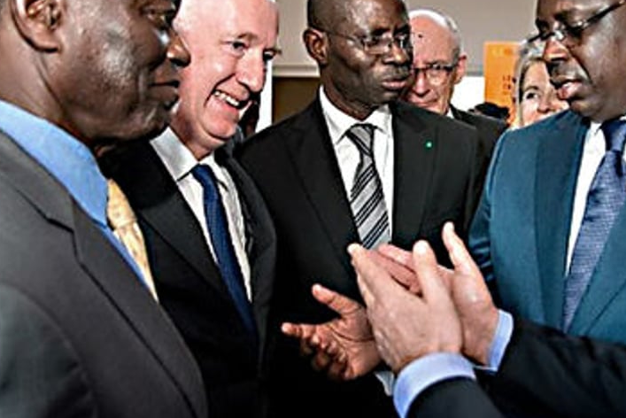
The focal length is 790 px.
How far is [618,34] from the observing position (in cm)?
179

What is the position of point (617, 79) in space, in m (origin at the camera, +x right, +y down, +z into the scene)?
(0.70, -0.30, 1.77)

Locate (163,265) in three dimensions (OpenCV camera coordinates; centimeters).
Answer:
(-30, 11, 164)

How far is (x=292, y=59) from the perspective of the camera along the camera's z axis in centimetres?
1013

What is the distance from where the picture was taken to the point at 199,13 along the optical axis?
1939 mm

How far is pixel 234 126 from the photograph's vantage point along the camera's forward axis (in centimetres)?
192

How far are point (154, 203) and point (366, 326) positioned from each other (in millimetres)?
558

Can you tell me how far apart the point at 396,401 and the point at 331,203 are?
121 centimetres

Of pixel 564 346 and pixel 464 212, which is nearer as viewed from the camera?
pixel 564 346

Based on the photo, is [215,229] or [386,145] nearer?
[215,229]

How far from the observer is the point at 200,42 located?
6.36 feet

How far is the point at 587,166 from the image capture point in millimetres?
1812

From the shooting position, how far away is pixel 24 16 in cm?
107

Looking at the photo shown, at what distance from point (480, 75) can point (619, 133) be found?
8125 mm

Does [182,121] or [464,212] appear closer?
[182,121]

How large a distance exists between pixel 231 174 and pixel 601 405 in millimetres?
1114

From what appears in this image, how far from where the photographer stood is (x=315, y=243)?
2.27 m

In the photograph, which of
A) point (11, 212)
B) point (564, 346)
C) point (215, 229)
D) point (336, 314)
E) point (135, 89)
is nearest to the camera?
point (11, 212)

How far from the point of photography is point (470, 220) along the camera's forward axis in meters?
2.45

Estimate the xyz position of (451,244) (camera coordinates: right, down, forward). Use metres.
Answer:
(0.25, 0.06, 1.39)

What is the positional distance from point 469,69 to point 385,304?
876 centimetres

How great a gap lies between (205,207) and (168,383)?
34.3 inches

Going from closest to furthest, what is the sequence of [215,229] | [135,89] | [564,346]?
1. [135,89]
2. [564,346]
3. [215,229]
